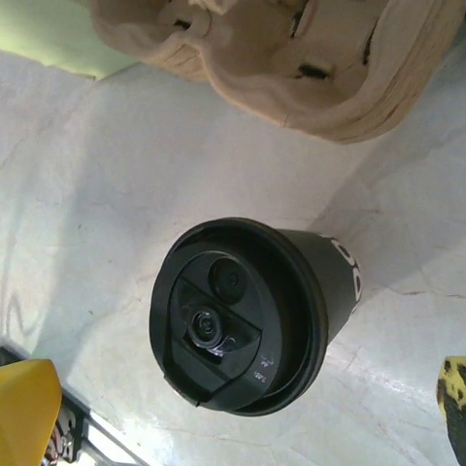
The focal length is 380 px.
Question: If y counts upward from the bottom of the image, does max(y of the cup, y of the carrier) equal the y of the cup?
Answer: No

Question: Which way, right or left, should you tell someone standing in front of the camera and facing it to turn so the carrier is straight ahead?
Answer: Left

